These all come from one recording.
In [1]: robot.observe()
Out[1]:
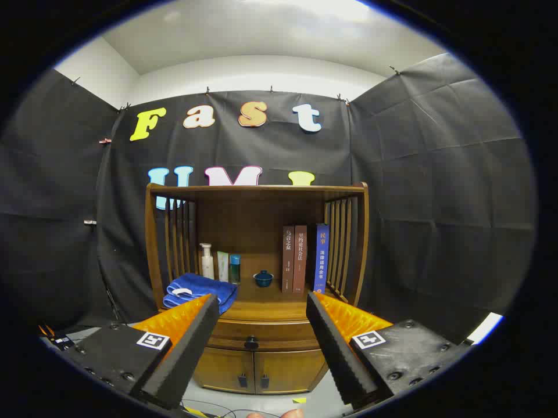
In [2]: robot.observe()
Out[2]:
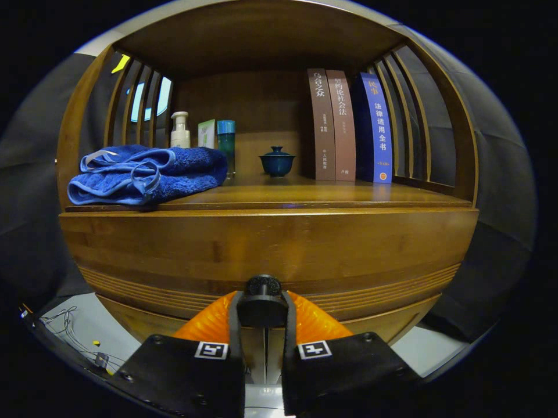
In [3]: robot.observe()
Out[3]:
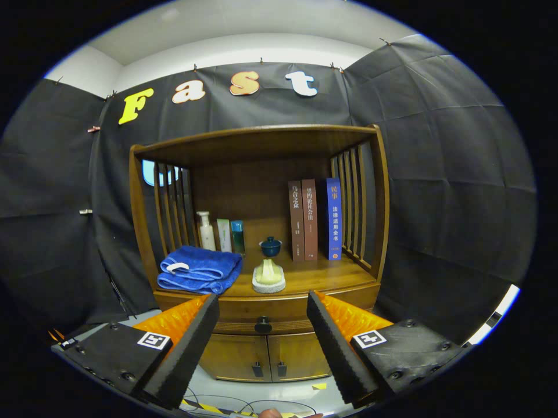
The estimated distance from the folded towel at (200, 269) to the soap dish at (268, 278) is 0.155 metres.
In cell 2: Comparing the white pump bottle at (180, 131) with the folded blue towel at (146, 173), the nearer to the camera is the folded blue towel.
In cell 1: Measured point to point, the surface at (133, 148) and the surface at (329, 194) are 1.339 metres apart.
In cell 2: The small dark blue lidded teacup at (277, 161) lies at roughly 0.350 metres from the camera.
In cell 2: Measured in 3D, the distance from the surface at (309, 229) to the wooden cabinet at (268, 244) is 0.031 metres.
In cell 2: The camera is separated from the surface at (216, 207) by 0.136 metres.
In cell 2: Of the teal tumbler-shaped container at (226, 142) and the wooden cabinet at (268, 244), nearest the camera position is the wooden cabinet.
